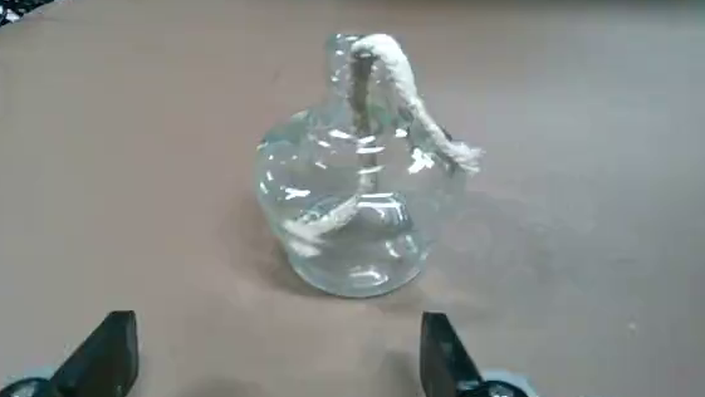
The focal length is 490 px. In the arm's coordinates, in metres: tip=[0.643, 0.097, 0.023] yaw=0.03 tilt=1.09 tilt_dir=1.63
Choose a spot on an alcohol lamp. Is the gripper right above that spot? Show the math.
Alcohol lamp: pixel (349, 211)
Spot straight below the gripper: (287, 356)
Gap right in the picture ≈ 0.024 m
Gap up in the picture ≈ 0.027 m
Picture right, in the arm's axes = (cos(yaw), sin(yaw)) = (cos(0.03), sin(0.03)) = (1.000, 0.030)
Picture up, in the arm's axes = (-sin(yaw), cos(yaw)) = (-0.030, 1.000)
Move = gap right × picture right + gap up × picture up = 0.024 × (1.000, 0.030) + 0.027 × (-0.030, 1.000) = (0.023, 0.028) m
New position = tip + move = (0.643, 0.097) + (0.023, 0.028) = (0.666, 0.125) m
Distance to move = √(0.023² + 0.028²) = 0.036 m
Lined up (within 0.02 m)? 0.036 ≥ 0.02, so no
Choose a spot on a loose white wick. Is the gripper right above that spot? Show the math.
Loose white wick: pixel (401, 92)
Spot straight below the gripper: (287, 356)
Gap right in the picture ≈ 0.041 m
Gap up in the picture ≈ 0.038 m
Picture right, in the arm's axes = (cos(yaw), sin(yaw)) = (cos(0.03), sin(0.03)) = (1.000, 0.030)
Picture up, in the arm's axes = (-sin(yaw), cos(yaw)) = (-0.030, 1.000)
Move = gap right × picture right + gap up × picture up = 0.041 × (1.000, 0.030) + 0.038 × (-0.030, 1.000) = (0.040, 0.039) m
New position = tip + move = (0.643, 0.097) + (0.040, 0.039) = (0.683, 0.136) m
Distance to move = √(0.040² + 0.039²) = 0.056 m
Lined up (within 0.02 m)? 0.056 ≥ 0.02, so no
